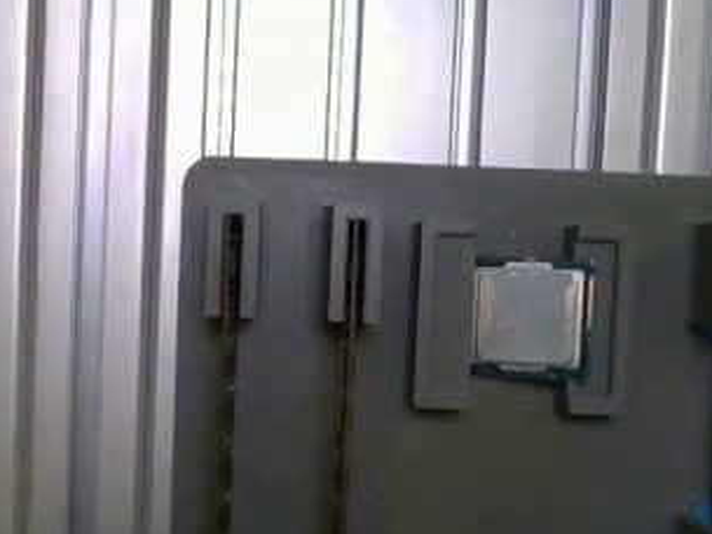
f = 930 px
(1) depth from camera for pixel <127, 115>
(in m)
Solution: ~0.290 m
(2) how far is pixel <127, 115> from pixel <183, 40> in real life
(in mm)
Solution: ~30 mm
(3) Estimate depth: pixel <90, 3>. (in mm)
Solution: ~290 mm
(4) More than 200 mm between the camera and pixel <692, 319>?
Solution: Yes
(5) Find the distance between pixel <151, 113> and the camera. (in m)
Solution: ~0.291 m
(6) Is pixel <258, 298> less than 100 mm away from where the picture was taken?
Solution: No
